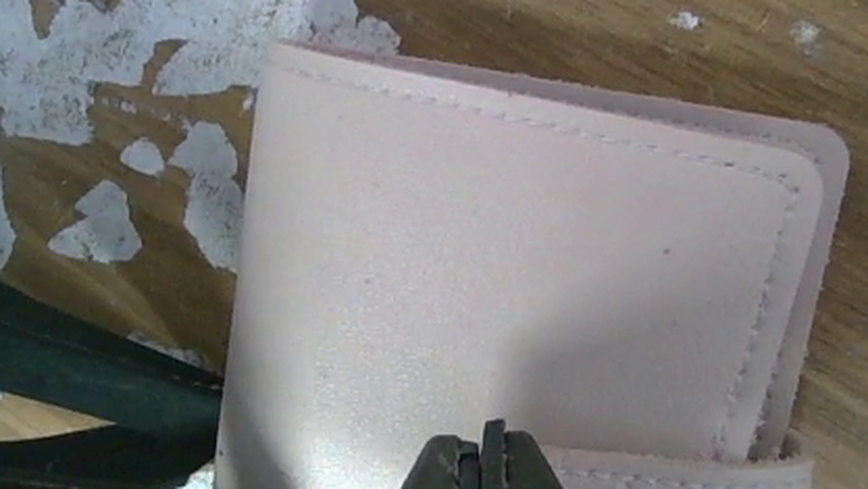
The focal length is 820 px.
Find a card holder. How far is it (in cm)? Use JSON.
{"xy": [579, 263], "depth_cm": 9.5}
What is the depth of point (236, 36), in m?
0.126
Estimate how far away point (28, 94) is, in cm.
13.7
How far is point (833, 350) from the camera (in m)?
0.110
